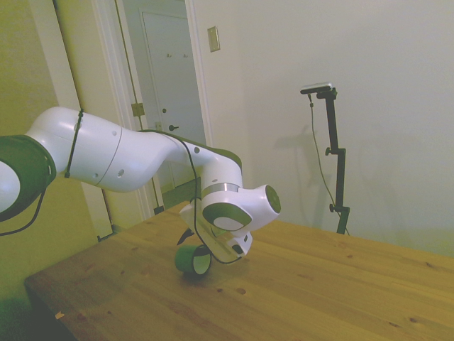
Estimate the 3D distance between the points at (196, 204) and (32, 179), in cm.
40.9
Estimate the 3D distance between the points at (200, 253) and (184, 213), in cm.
14.0
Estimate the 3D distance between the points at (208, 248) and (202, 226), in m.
0.078
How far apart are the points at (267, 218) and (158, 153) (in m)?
0.274
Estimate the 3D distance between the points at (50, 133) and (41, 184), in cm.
7.7
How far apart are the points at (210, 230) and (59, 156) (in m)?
0.423
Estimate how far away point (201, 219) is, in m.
0.723
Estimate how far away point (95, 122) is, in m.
0.424
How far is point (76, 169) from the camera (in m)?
0.415
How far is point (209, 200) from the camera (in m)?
0.577
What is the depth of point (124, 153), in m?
0.440
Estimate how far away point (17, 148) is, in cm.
33.5
